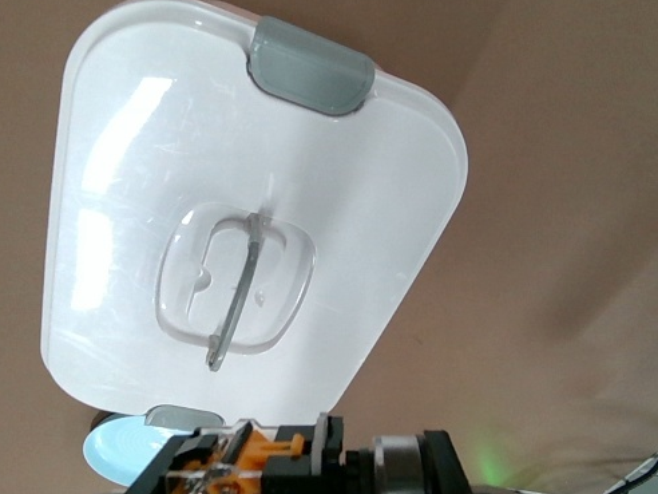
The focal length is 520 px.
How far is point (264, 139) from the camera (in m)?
0.289
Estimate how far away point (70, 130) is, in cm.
27.5
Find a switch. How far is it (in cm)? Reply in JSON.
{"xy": [261, 491], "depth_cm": 12.3}
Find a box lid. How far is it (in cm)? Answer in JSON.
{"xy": [245, 181], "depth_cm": 30.4}
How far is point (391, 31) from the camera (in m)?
0.407
